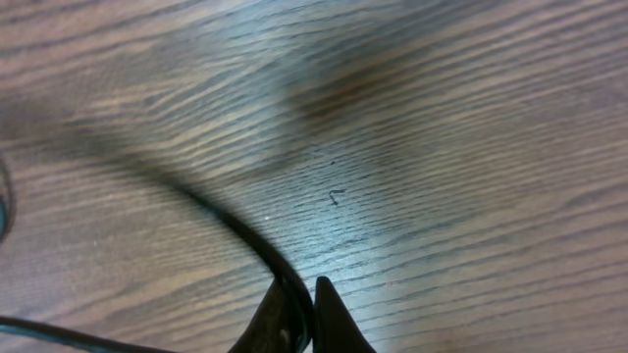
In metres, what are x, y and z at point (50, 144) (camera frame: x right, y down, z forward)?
(-0.122, -0.014, 0.148)

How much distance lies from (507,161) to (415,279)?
75 millimetres

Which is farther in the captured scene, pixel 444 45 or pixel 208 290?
pixel 208 290

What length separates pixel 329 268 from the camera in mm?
167

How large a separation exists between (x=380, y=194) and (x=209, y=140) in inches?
3.22

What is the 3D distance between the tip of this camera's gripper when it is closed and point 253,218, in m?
0.07

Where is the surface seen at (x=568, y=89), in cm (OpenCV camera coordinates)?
(10.3, -3.4, 12.6)

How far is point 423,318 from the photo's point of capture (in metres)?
0.18

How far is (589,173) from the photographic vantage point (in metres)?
0.14

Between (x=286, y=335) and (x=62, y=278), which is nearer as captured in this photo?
(x=286, y=335)

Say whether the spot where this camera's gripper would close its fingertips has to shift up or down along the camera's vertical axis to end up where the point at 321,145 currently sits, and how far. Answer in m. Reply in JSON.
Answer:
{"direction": "up", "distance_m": 0.048}

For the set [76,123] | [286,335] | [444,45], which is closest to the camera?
[286,335]

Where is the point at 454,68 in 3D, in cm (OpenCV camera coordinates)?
(5.7, -4.2, 12.5)

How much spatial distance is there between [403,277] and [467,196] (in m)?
0.05

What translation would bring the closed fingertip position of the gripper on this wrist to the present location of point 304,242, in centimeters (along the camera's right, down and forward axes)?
(-0.3, 0.0, 6.7)

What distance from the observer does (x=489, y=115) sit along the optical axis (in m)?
0.13

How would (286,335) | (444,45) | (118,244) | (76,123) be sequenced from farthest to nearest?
(118,244), (76,123), (444,45), (286,335)

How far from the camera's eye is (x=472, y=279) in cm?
16.6

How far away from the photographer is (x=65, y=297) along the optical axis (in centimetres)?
18.7

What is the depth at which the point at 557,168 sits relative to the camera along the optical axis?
139 mm

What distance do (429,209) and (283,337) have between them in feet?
0.36

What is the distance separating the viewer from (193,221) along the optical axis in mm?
160

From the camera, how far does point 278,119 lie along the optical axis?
137 mm

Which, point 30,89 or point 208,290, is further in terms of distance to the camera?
point 208,290

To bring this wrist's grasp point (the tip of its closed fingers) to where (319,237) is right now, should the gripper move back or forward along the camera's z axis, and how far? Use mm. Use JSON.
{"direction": "forward", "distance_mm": 65}

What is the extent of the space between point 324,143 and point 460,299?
0.12 meters

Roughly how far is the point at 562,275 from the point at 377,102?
0.437ft
